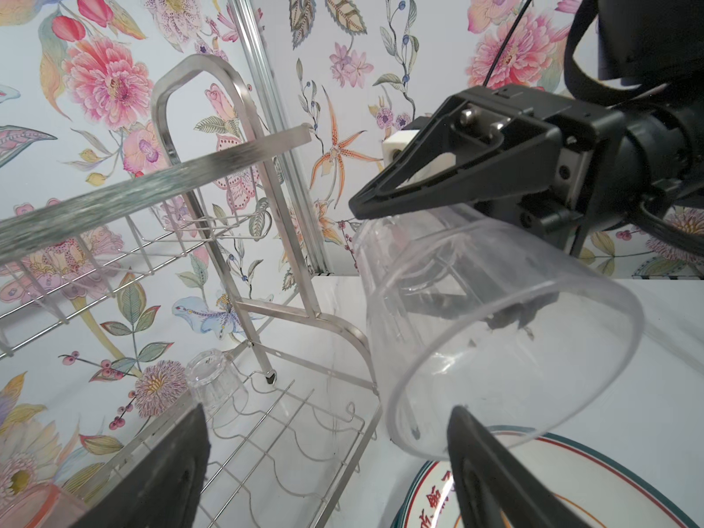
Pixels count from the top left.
1. Estimate how far from the lens pixel (x=667, y=264) is. (in inches)
20.8 inches
2. Farther one, pixel (x=396, y=117) or pixel (x=280, y=276)?
pixel (x=280, y=276)
3. How far is pixel (x=116, y=70) from where the picture was taken in inches?
17.2 inches
4. Estimate the camera's range to pixel (x=119, y=200). (in inches)
4.6 inches
5. how far away is pixel (x=396, y=117) from pixel (x=667, y=264)
(in inches)
20.1 inches
6. What's the camera depth reading for pixel (x=129, y=375) in inches?
17.9 inches
7. Please determine how far apart pixel (x=280, y=276) and pixel (x=129, y=375) are. (in inches)
14.8 inches
8. dist pixel (x=263, y=38) to pixel (x=116, y=70) in inches?
12.9 inches
